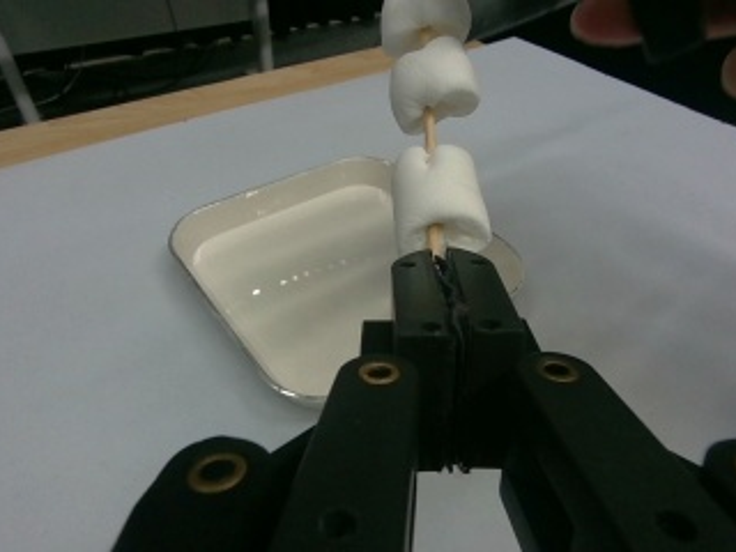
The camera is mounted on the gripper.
Depth estimate for point (x=233, y=67), please. (in millimeters)

1942 mm

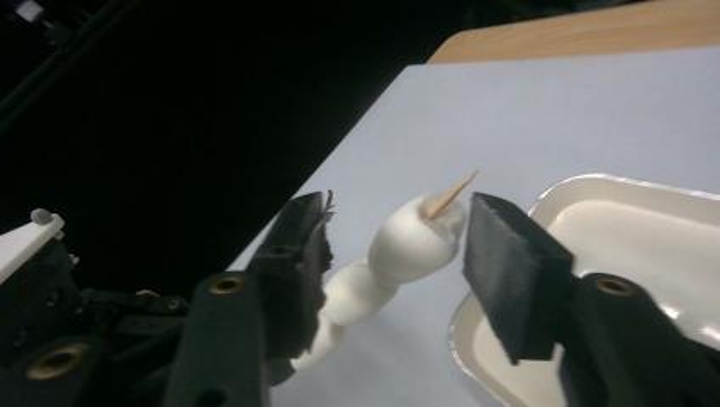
Depth estimate for point (x=630, y=50), please. (in millimeters)

332 mm

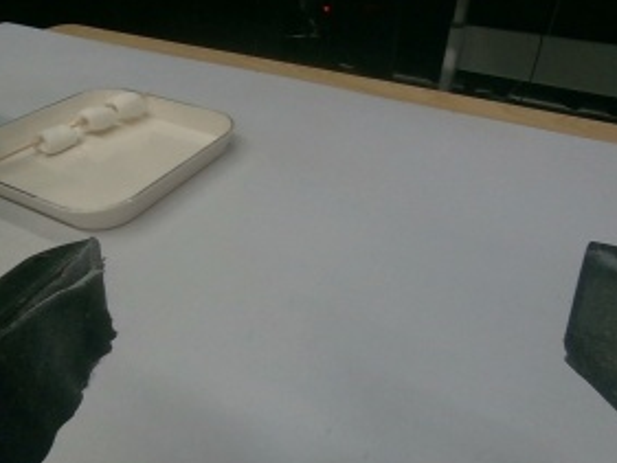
Depth estimate for point (x=53, y=178), please. (in millimeters)

311 mm

